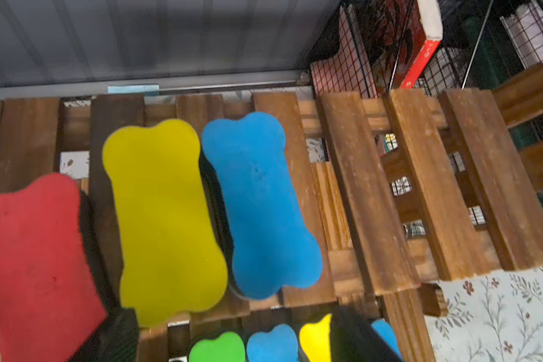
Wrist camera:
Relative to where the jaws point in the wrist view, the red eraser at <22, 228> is 1.6 cm up.
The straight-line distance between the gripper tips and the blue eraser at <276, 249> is 2.9 cm.
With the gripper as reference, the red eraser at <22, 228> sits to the left.
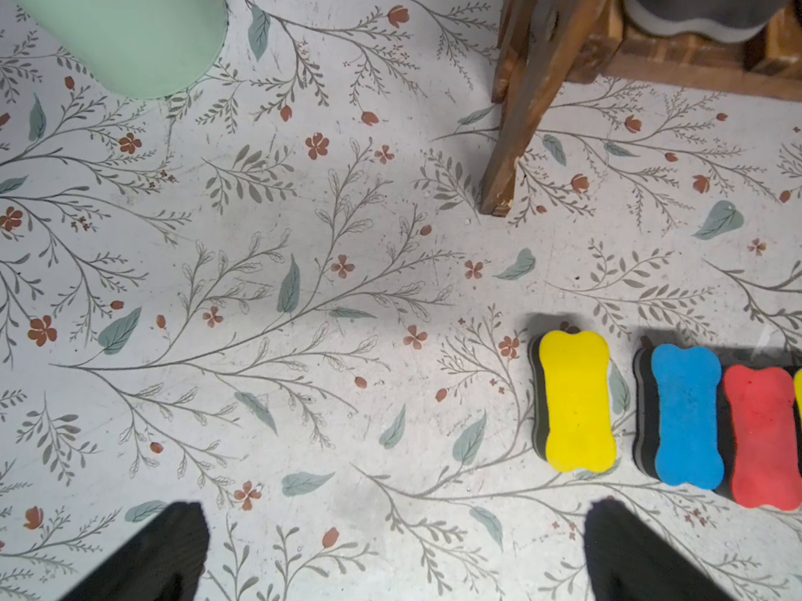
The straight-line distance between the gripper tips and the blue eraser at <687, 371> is 20.9 cm.
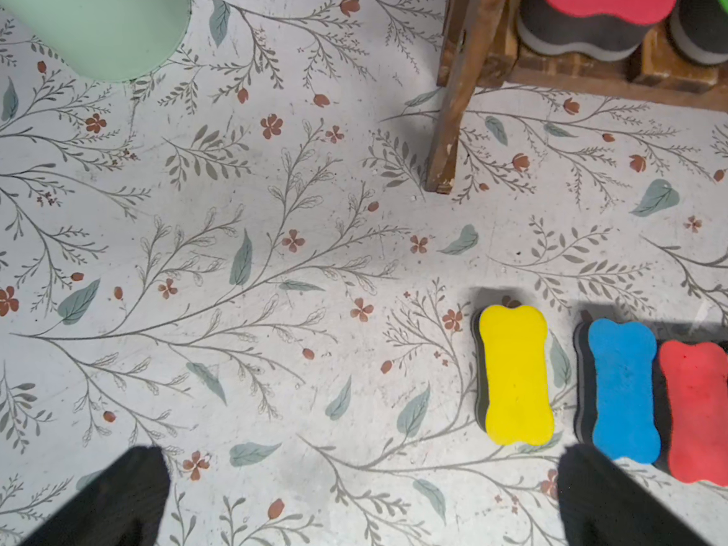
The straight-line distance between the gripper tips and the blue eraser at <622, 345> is 20.9 cm.
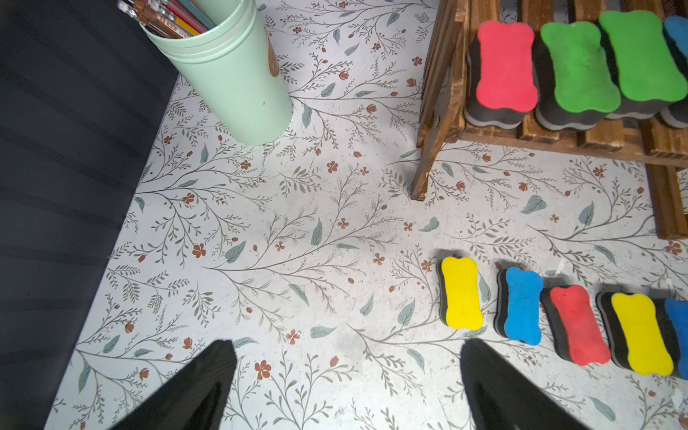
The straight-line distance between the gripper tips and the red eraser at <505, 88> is 17.5 cm.
